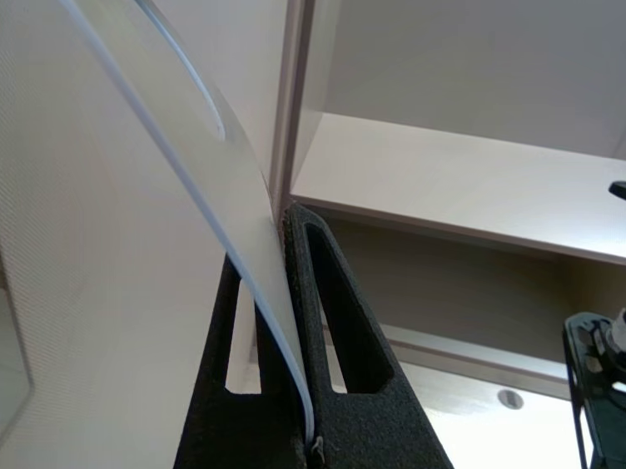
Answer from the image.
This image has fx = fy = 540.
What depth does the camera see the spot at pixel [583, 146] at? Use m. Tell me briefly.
Roughly 1.54 m.
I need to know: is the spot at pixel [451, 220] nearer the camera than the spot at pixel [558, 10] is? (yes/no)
Yes.
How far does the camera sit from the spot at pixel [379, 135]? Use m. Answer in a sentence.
The spot at pixel [379, 135] sits about 1.49 m away.
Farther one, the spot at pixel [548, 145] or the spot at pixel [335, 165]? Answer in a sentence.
The spot at pixel [548, 145] is the more distant one.
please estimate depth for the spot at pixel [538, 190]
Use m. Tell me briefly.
1.36 m.
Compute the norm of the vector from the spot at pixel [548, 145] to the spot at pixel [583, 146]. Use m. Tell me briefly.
Best guess: 0.08 m.
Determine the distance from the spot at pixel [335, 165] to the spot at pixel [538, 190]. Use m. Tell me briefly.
Looks like 0.47 m.
